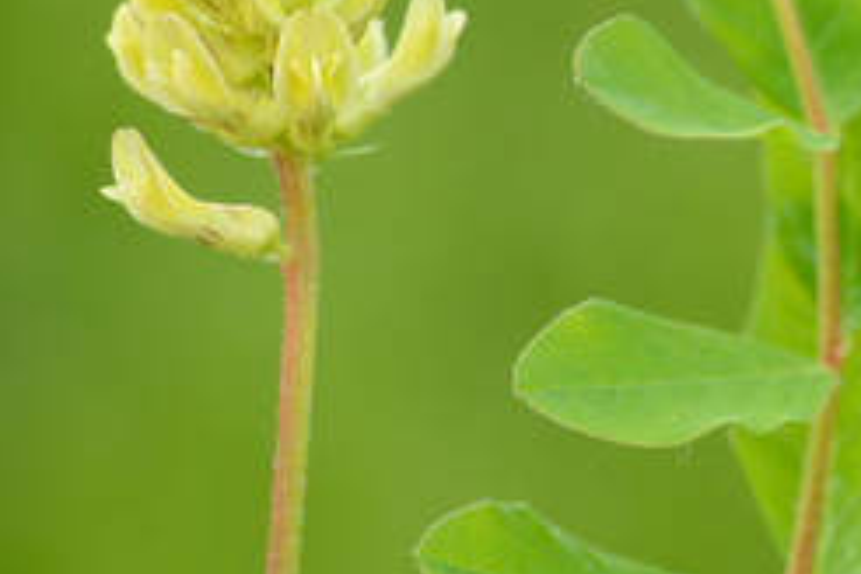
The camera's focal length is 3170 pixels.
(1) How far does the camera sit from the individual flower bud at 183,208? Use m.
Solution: Estimated at 0.262 meters.
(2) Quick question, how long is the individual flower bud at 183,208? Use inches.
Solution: Maybe 0.6 inches.
